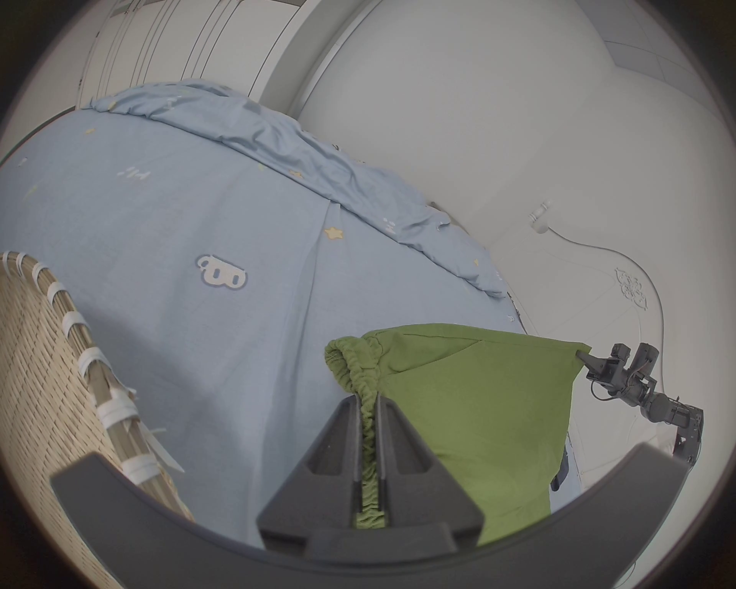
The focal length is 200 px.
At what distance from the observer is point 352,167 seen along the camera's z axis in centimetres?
40.9

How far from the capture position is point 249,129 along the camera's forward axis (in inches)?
11.91

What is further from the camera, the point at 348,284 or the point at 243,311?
the point at 348,284

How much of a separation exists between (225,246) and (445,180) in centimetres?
157.8

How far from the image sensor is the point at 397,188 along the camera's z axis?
1.857 ft

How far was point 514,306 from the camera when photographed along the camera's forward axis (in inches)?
35.52

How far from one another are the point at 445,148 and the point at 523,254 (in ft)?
2.916

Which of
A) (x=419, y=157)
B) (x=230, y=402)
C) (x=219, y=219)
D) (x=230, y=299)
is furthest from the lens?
(x=419, y=157)

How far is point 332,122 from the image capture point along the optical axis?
3.304 feet

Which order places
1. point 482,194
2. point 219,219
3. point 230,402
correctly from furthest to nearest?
point 482,194 → point 219,219 → point 230,402

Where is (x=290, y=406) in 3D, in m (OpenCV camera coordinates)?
(-0.058, 0.084, 0.132)

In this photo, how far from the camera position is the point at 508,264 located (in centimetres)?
105.5

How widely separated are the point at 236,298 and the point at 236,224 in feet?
0.352

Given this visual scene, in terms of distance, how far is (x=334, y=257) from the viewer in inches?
10.93

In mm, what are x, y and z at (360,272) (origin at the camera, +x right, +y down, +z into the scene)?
(-10, -33, 291)

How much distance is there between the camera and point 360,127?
41.14 inches

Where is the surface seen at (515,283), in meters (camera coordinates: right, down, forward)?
(0.847, -0.068, 0.985)

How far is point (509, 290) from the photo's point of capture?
99.9cm

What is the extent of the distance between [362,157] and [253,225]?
1283mm

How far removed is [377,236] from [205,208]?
12.23 inches

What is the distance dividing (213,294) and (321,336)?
0.107 meters

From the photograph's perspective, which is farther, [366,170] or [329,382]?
[366,170]

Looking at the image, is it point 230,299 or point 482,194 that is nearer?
point 230,299
